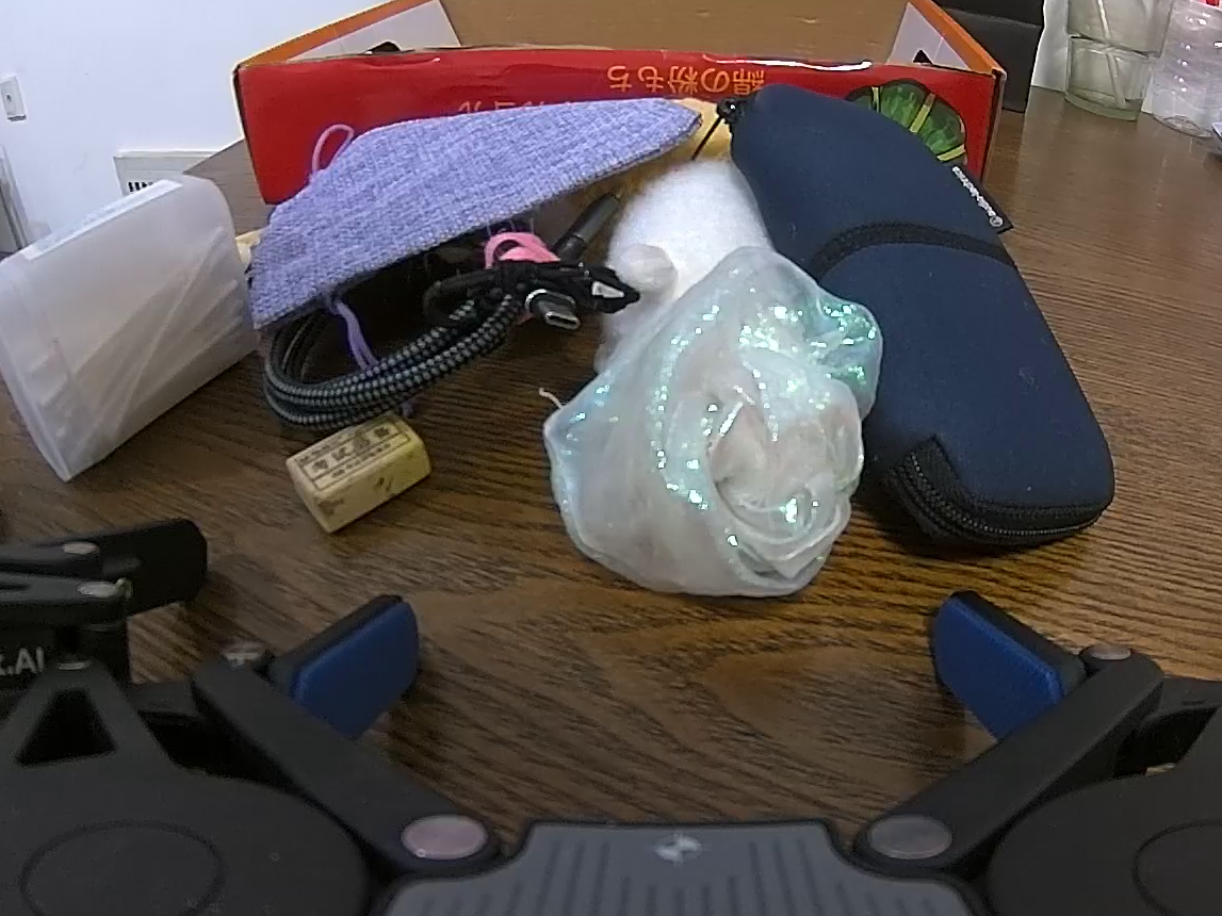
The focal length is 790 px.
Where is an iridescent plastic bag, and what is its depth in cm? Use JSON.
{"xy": [722, 428], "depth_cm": 13.1}
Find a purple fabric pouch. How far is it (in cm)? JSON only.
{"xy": [456, 183], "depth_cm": 21.5}
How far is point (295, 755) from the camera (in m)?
0.07
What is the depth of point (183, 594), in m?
0.15
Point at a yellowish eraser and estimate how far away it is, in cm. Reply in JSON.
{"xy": [360, 476], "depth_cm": 17.3}
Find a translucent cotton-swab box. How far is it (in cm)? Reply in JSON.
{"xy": [115, 322], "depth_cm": 17.8}
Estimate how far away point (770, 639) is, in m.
0.15
